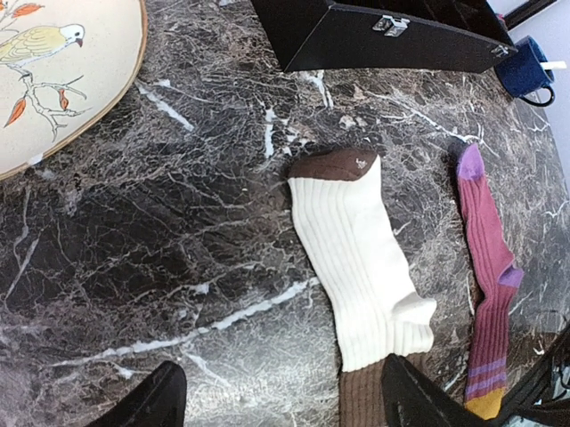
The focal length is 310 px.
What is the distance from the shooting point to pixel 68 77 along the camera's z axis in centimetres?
15.4

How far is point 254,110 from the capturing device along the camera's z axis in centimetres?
20.9

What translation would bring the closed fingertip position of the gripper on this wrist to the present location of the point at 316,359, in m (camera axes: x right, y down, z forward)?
(0.025, 0.047, 0.102)

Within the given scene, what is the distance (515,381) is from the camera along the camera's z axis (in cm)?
28.0

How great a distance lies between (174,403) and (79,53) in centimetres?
21.3

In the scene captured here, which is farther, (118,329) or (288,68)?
(288,68)

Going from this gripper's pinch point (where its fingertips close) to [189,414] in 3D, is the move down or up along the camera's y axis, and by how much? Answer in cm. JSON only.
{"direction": "down", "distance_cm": 7.2}

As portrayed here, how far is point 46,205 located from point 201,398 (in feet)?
0.496

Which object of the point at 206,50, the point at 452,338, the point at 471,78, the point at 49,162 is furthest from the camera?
the point at 471,78

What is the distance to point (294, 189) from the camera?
198 mm

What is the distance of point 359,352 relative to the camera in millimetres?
199

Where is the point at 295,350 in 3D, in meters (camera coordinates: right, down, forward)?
(0.012, 0.089, 0.188)

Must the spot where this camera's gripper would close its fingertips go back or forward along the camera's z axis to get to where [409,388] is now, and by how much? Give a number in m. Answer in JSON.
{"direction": "back", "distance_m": 0.022}

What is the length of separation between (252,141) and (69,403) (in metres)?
0.210

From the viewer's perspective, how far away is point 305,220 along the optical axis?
20.2 cm

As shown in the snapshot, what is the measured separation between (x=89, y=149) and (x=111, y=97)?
37 millimetres

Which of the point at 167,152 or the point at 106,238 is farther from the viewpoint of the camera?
the point at 167,152

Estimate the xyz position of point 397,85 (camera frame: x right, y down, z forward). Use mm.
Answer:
(120, -129, 272)

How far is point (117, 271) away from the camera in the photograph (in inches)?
6.26

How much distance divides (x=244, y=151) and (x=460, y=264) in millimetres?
227

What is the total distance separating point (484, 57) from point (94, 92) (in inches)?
16.51

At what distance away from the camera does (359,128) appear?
0.241m

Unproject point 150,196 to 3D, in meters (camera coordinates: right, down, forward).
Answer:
(-0.077, -0.011, 0.174)

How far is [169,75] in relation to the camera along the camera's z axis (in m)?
0.191

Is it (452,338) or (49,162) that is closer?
(49,162)

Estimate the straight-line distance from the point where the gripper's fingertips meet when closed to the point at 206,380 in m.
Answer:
0.100

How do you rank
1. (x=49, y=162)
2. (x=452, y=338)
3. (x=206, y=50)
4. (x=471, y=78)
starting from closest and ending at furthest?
1. (x=49, y=162)
2. (x=206, y=50)
3. (x=452, y=338)
4. (x=471, y=78)
